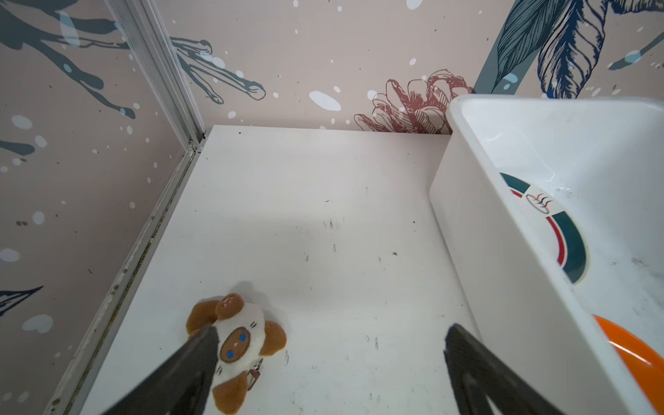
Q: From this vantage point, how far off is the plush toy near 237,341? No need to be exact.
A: 23 centimetres
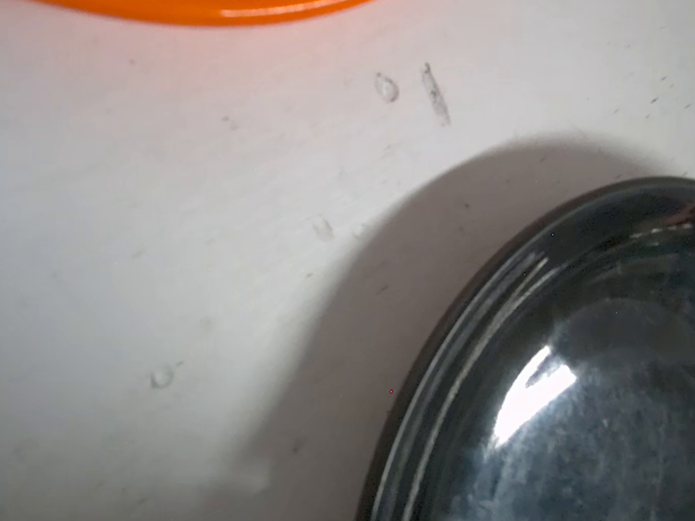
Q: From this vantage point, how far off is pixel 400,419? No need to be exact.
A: 9 centimetres
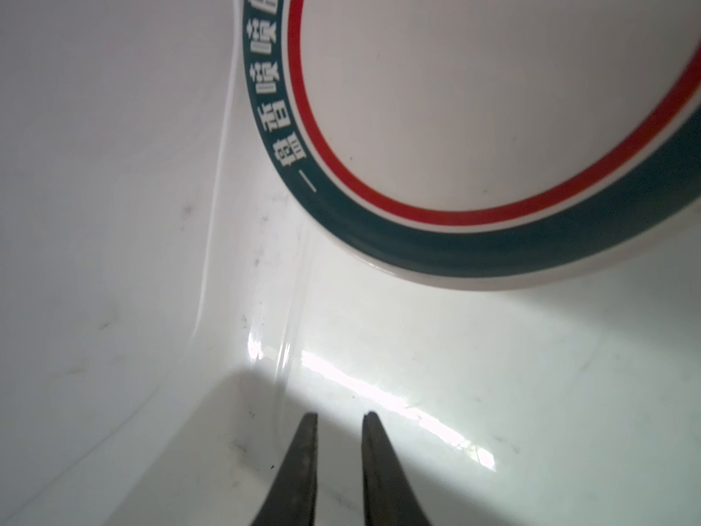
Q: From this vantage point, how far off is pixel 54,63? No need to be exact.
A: 8 centimetres
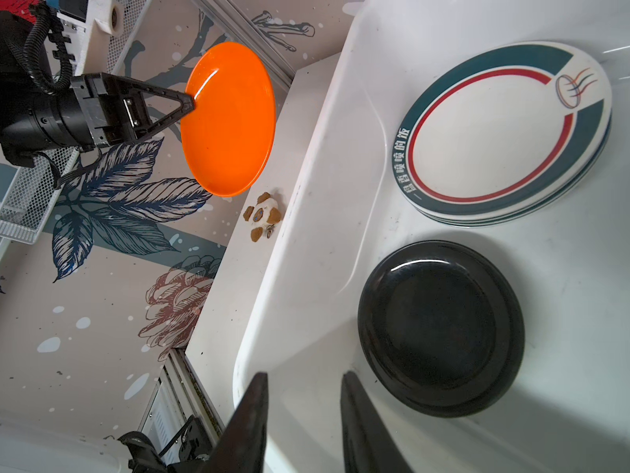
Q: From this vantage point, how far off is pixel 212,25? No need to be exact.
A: 58 centimetres
